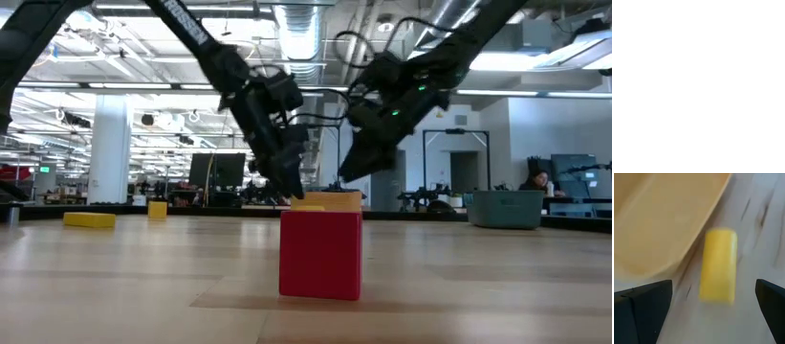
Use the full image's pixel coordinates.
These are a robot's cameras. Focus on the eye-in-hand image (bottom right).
1. In the wrist camera's image, what's the vertical gap between the yellow bar located at (719, 264) and the gripper's pointing direction?
Up by 1.1cm
2. lateral/vertical alignment correction for the orange tray located at (636, 225)
A: left by 7.6cm; down by 3.4cm
B: right by 7.6cm; up by 3.4cm
C: left by 7.6cm; up by 3.4cm
D: right by 7.6cm; down by 3.4cm
C: left by 7.6cm; up by 3.4cm
3. Relative to the gripper, how far over to the left or right is the yellow bar located at (719, 264)?
Right by 0.5cm
